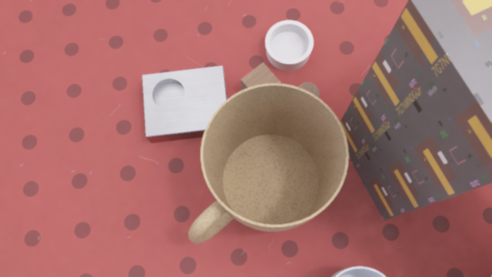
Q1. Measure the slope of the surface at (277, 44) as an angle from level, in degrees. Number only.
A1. 0

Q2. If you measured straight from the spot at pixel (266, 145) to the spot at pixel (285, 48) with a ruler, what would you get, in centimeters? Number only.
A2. 9.4

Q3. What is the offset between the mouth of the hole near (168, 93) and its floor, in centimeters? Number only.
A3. 0.9

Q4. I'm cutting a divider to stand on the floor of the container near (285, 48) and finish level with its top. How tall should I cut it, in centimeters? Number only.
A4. 1.3

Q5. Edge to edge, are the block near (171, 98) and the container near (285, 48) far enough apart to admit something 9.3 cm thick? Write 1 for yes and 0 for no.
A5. 0

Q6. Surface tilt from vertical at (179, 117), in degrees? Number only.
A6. 90

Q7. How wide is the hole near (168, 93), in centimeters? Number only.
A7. 2.9

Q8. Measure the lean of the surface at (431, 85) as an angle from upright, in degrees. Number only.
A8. 0

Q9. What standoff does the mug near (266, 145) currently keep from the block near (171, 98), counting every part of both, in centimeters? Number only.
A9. 1.1

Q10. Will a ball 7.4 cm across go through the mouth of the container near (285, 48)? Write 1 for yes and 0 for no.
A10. 0

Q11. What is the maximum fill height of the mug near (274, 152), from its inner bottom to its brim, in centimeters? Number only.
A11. 10.2

